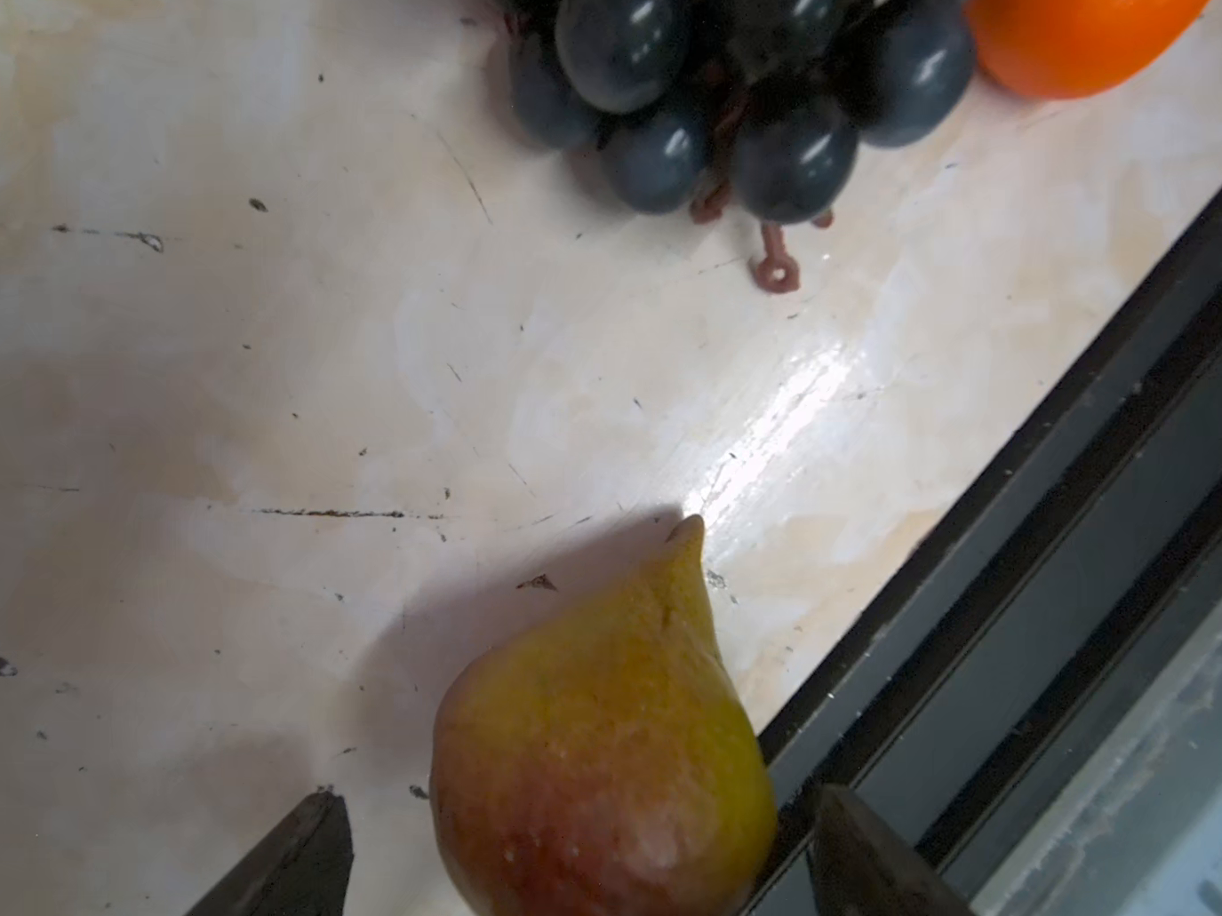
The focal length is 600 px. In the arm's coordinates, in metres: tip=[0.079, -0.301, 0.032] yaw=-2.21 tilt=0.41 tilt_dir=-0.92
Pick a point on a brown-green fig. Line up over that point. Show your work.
Brown-green fig: at (596, 786)
Where the gripper would land: (572, 830)
Error right in the picture ≈ 0.001 m
Error up in the picture ≈ 0.018 m
Picture right, in the arm's axes = (cos(yaw), sin(yaw)) = (cos(-2.21), sin(-2.21)) = (-0.597, -0.803)
Picture up, in the arm's axes = (-sin(yaw), cos(yaw)) = (0.803, -0.597)
Move = error right × picture right + error up × picture up = 0.001 × (-0.597, -0.803) + 0.018 × (0.803, -0.597) = (0.014, -0.012) m
New position = tip + move = (0.079, -0.301) + (0.014, -0.012) = (0.093, -0.313) m
Length of the move = √(0.014² + (-0.012)²) = 0.018 m
Lined up already (within 0.02 m)? 0.018 < 0.02, so yes
